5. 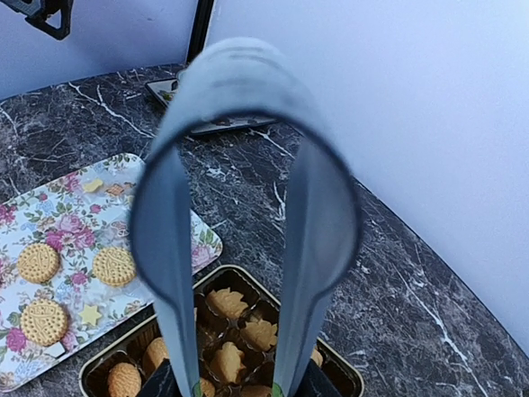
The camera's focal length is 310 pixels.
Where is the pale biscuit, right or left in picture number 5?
left
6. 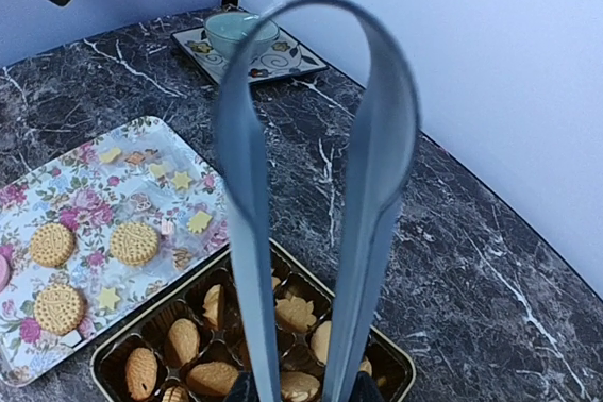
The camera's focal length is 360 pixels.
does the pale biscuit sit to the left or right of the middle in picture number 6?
left
